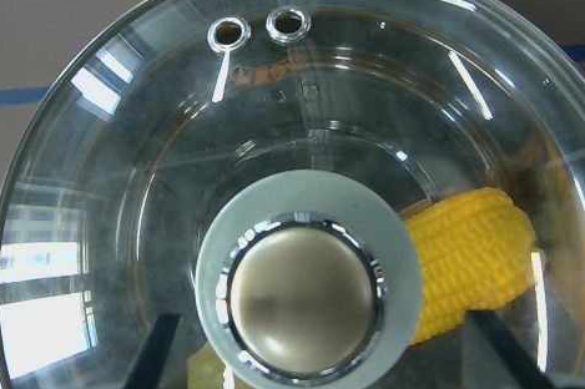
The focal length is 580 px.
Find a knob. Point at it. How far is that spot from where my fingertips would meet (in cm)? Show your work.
Where the fingertips would meet: pixel (322, 333), depth ≈ 16.0 cm
Knob: pixel (304, 296), depth ≈ 15.0 cm
Forward = object depth − fingertip depth = 15.0 − 16.0 = -1.0 cm
Right of the fingertips ≈ -0.5 cm
Down from the fingertips ≈ -1.4 cm
Distance = √(forward² + right² + down²) = √((-1.0)² + (-0.5)² + (-1.4)²) = 1.8 cm
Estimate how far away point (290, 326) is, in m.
0.15
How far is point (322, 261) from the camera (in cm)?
15.0
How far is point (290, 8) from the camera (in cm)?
23.4
